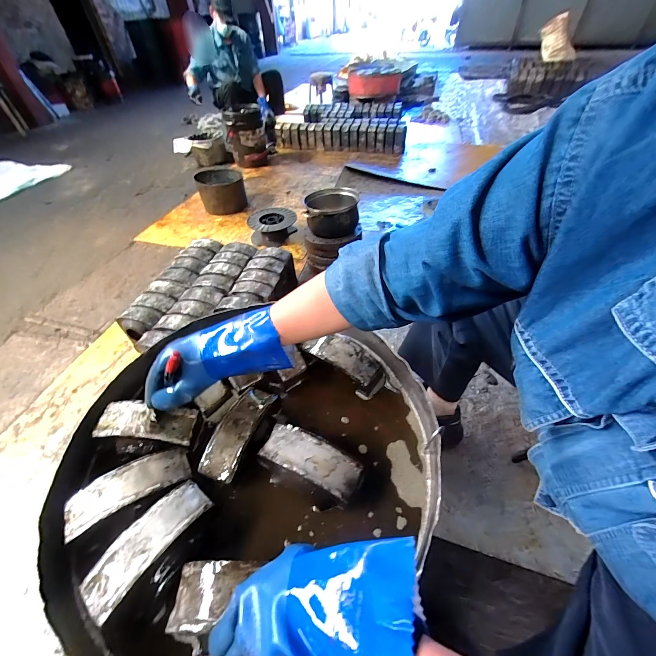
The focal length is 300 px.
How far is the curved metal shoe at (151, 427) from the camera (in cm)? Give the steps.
Edge pixels: (99, 418), (194, 428)
True size across the view: about 15.9 cm
Apparent size = sqrt((194 - 99)^2 + (428 - 418)^2) = 96 px
Distance = focal length * true size / apparent size = 300 * 15.9 / 96 = 49.7 cm
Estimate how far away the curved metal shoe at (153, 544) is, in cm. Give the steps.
Edge pixels: (197, 485), (86, 606)
True size across the view: about 21.5 cm
Apparent size = sqrt((197 - 86)^2 + (606 - 485)^2) = 164 px
Distance = focal length * true size / apparent size = 300 * 21.5 / 164 = 39.3 cm
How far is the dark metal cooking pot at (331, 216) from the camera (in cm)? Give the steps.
Edge pixels: (305, 213), (358, 213)
True size across the view: about 22.9 cm
Apparent size = 358 - 305 = 53 px
Distance = focal length * true size / apparent size = 300 * 22.9 / 53 = 129.6 cm
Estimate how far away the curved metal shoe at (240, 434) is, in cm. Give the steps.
Edge pixels: (261, 391), (208, 478)
True size across the view: about 17.3 cm
Apparent size = sqrt((261 - 208)^2 + (478 - 391)^2) = 102 px
Distance = focal length * true size / apparent size = 300 * 17.3 / 102 = 50.9 cm
